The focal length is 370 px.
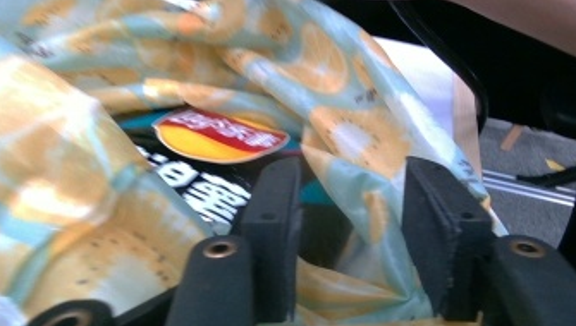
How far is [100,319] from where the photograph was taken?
5.8 cm

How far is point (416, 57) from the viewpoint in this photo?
0.409 m

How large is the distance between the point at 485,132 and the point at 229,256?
155.1 centimetres

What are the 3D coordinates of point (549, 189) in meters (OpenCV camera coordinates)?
(0.894, 0.091, 1.202)

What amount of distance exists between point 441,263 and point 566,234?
434mm

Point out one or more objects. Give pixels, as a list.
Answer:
- packet [210,143]
- bag [330,69]

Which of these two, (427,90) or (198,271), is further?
(427,90)

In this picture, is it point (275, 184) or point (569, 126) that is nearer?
point (275, 184)

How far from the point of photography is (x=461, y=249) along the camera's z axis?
7.1 cm

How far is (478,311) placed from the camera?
2.82 inches

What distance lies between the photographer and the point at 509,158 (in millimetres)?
1300

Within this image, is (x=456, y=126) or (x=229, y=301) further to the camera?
(x=456, y=126)

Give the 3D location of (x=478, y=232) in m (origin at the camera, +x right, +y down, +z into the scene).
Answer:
(0.038, 0.014, 0.070)

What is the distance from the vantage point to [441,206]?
0.078 metres

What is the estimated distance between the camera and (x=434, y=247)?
0.081 m

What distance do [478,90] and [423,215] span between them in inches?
11.69

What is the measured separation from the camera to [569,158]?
1.303 metres

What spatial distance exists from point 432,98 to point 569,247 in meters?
0.244
